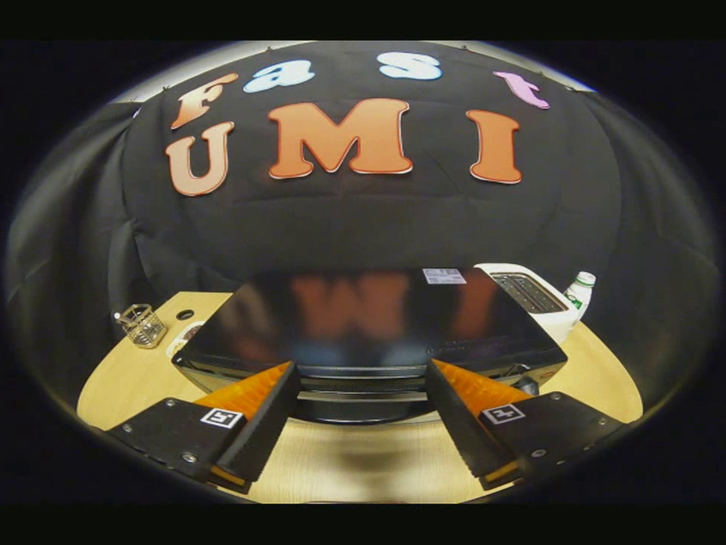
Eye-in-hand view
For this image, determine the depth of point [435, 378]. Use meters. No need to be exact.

Depth: 0.13 m.

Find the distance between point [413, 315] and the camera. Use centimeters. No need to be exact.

22 cm, roughly.

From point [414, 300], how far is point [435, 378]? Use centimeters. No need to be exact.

Approximately 12 cm.

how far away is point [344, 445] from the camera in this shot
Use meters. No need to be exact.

Roughly 0.25 m from the viewpoint.

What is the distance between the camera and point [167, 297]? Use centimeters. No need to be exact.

Point [167, 297] sits about 82 cm away.

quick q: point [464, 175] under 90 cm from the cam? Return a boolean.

True

